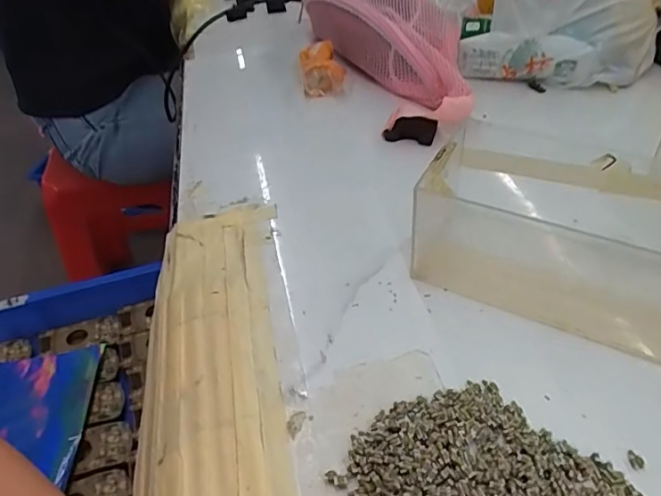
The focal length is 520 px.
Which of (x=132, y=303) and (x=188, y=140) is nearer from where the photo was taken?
(x=188, y=140)

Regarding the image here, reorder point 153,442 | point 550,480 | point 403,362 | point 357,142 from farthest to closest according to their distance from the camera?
point 357,142, point 403,362, point 153,442, point 550,480

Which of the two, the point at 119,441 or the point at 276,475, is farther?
the point at 119,441

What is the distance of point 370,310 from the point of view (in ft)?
1.04

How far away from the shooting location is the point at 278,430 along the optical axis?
259mm

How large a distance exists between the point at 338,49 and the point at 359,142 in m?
0.16

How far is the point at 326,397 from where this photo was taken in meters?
0.28

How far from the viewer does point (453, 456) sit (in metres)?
0.24

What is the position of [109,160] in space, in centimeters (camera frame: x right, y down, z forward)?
(-36.7, -14.6, 85.6)

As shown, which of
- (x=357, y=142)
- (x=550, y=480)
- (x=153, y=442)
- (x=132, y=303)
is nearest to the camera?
(x=550, y=480)

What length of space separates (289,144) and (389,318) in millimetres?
247

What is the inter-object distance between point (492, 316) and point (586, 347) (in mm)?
53

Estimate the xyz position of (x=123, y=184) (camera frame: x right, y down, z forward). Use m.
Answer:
(-0.371, -0.114, 0.924)

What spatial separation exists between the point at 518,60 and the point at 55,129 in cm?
71.8

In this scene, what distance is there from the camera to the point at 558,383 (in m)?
0.28

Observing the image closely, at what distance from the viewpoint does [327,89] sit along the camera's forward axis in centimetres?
53.1

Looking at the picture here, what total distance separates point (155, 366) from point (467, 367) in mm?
176

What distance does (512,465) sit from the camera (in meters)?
0.24

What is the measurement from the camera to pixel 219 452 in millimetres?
247

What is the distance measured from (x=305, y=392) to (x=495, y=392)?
0.329 ft

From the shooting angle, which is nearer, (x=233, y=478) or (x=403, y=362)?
(x=233, y=478)

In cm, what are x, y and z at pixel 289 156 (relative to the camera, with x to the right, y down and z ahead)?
(-3.9, -8.6, 48.4)

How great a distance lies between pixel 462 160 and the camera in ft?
1.16
